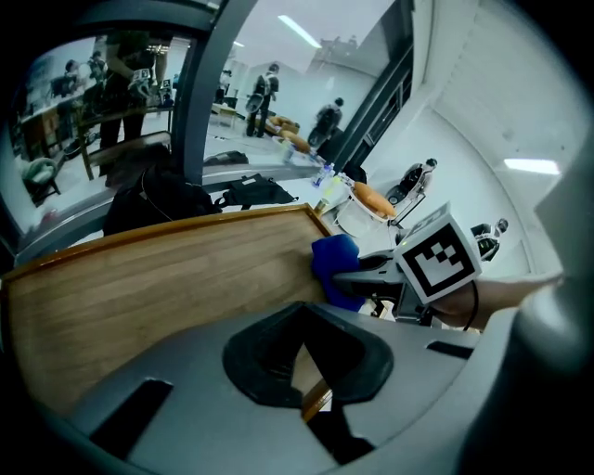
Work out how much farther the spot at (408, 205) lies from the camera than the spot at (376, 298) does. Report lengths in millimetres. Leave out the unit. 2359
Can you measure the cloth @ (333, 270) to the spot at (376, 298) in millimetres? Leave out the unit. 76
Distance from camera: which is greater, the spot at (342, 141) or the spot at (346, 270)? spot at (342, 141)
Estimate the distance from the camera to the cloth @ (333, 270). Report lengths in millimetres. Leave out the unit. 217
